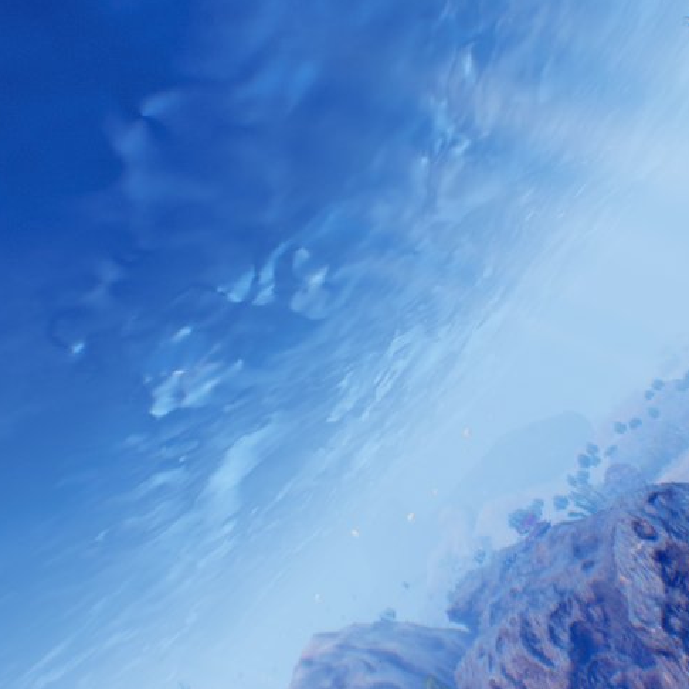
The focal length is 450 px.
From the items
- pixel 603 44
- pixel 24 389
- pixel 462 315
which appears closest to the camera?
pixel 24 389

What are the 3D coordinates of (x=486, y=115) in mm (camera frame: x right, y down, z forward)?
(4910, -7851, 15043)

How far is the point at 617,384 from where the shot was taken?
195 ft

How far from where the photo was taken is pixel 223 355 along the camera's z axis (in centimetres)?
1358

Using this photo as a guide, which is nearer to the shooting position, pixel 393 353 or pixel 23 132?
pixel 23 132

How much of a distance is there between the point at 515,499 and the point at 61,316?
27859 millimetres

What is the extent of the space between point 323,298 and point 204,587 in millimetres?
22151

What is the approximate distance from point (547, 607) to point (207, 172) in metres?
9.67

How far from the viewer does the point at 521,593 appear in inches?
300

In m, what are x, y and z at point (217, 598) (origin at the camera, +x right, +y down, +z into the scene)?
(-8.68, 17.61, 32.60)

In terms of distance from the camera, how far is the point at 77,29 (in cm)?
619

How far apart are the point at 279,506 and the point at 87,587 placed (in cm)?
1254

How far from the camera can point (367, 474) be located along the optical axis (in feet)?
140

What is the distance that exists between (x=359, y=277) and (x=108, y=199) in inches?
372

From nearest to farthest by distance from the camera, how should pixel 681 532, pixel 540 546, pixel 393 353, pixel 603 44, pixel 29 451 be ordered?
pixel 681 532 → pixel 540 546 → pixel 29 451 → pixel 603 44 → pixel 393 353

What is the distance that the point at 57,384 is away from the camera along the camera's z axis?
10054 mm

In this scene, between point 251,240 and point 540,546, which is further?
point 251,240

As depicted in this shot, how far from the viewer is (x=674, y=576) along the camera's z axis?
5.25m

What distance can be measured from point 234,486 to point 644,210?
7133cm

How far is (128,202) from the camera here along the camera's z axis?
8343 mm

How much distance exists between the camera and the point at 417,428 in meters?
46.1

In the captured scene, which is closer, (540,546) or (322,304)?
(540,546)

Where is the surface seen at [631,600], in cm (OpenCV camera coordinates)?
(354, 314, 546)
